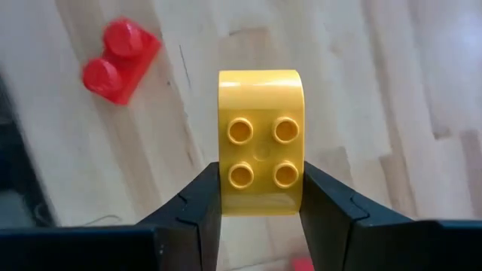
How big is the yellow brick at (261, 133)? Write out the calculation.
True size ≈ 5.6 cm
Opposite edges: (261, 71), (261, 214)
Size in the image = 214 - 71 = 143 px
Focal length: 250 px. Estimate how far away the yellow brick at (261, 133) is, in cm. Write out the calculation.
Depth = focal length × true size / size in the image = 250 × 5.6 / 143 = 9.8 cm
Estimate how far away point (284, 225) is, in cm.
23.4
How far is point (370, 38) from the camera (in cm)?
22.0
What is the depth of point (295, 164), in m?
0.091
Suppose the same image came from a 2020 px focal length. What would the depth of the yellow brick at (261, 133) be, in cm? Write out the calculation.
Depth = focal length × true size / size in the image = 2020 × 5.6 / 143 = 79.1 cm
